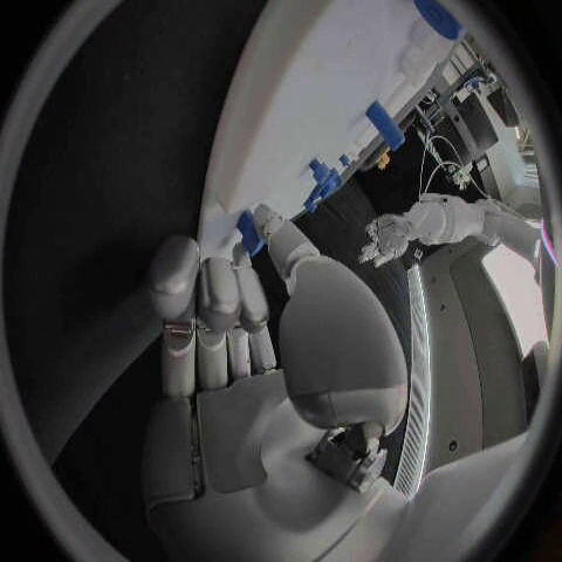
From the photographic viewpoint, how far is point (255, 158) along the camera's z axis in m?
0.05

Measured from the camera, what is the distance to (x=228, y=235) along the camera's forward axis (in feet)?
0.41

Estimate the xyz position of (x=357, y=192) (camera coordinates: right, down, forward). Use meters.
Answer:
(1.057, -0.915, 1.776)

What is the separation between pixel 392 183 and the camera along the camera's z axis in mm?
1636

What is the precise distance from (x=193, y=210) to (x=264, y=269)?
0.63 meters

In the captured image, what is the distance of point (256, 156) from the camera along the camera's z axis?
0.05 metres

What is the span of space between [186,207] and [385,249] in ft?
1.40

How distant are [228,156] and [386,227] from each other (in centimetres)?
43.3

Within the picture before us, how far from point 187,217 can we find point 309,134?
73 mm

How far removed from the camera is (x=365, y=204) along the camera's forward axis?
5.970ft

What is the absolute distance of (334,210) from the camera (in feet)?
4.19

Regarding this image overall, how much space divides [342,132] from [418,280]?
9.203 ft

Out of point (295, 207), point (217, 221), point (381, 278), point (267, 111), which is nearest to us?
point (267, 111)

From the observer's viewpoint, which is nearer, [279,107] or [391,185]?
[279,107]

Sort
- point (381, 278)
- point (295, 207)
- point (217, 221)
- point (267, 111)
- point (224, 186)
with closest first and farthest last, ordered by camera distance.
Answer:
point (267, 111) < point (224, 186) < point (217, 221) < point (295, 207) < point (381, 278)

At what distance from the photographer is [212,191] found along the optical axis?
0.216 feet

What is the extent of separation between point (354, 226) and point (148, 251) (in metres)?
1.60

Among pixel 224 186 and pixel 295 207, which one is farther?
pixel 295 207

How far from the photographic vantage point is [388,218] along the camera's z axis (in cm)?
34.7

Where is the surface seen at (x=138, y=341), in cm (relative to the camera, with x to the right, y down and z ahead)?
(-15.0, 5.3, 12.8)

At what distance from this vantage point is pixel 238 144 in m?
0.05

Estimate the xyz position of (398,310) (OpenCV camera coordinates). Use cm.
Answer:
(135.5, 27.2, 143.0)
